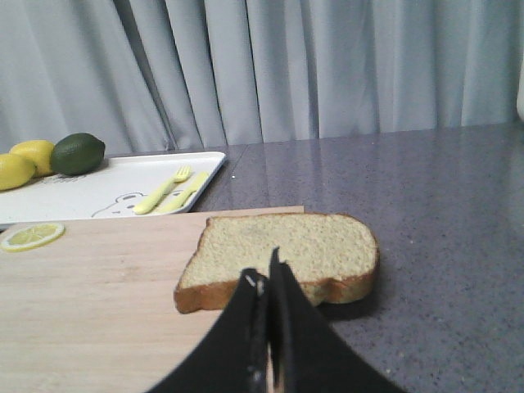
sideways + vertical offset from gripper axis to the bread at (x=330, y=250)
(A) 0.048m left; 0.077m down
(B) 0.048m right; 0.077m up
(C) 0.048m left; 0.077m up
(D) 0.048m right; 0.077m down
D
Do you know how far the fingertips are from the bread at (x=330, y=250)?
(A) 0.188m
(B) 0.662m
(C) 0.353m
A
